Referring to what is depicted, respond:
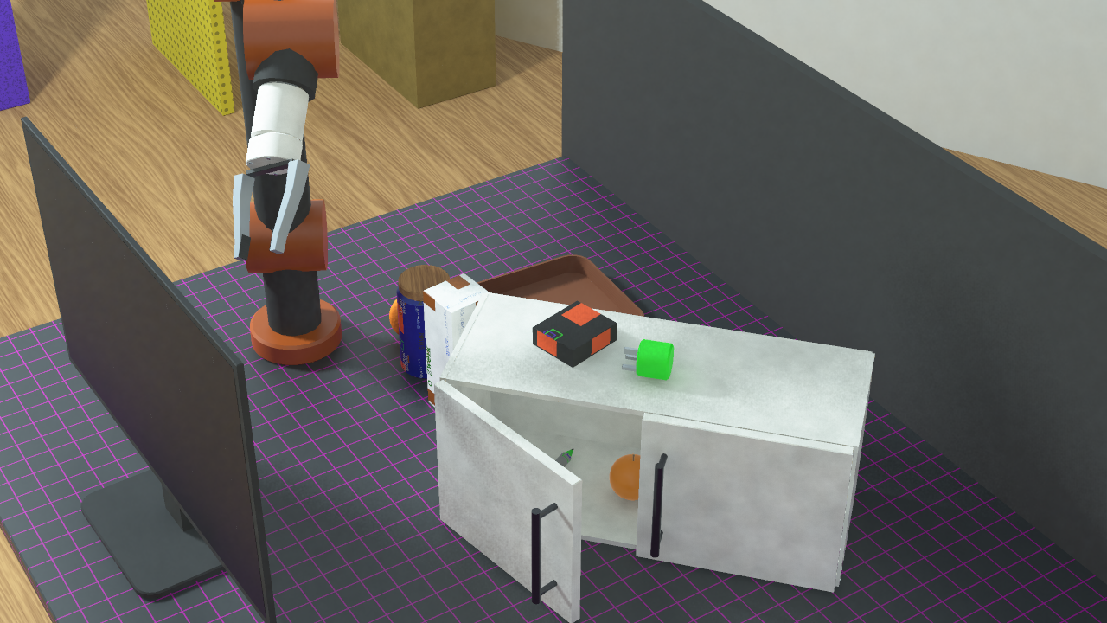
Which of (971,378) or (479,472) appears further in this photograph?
(971,378)

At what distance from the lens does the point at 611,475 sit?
2196 mm

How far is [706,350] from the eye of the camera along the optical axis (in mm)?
2117

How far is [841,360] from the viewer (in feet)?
6.90

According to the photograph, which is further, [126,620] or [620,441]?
[620,441]

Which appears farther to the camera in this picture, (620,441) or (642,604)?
(620,441)

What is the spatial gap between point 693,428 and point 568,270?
2.275ft

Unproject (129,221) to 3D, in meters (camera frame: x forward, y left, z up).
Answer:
(4.488, 1.117, 0.236)

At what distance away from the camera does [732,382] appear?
6.773ft

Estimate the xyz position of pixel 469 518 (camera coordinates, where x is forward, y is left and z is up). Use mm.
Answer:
(2129, 105, -259)

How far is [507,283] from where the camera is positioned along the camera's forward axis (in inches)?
102.22

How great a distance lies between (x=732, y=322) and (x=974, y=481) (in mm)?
460

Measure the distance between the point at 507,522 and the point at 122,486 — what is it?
535 mm

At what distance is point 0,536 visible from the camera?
351.1 centimetres

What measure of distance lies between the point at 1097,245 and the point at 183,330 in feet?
3.40

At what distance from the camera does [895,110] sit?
483.3 cm

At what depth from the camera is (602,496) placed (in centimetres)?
222.0
